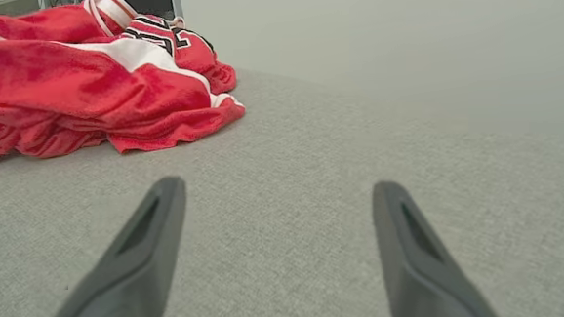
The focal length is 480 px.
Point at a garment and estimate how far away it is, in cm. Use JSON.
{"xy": [85, 73], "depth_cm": 36.7}
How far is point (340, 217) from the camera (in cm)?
27.3
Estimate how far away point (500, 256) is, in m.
0.235
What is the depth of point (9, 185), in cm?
35.4
